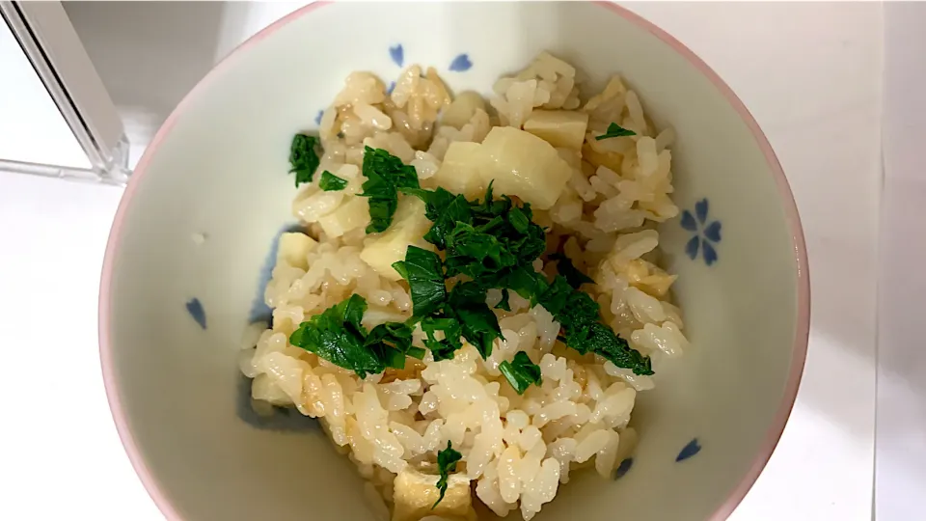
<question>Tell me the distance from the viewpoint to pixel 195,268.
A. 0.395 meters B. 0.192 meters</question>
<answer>B</answer>
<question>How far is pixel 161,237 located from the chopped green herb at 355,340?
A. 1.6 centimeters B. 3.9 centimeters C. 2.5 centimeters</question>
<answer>B</answer>
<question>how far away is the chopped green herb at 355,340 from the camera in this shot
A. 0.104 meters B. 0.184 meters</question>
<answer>B</answer>
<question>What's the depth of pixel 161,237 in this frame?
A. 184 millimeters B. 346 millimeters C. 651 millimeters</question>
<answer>A</answer>
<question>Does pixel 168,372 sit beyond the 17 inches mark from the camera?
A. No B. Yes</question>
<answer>A</answer>
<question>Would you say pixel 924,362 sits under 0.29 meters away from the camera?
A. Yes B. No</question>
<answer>A</answer>
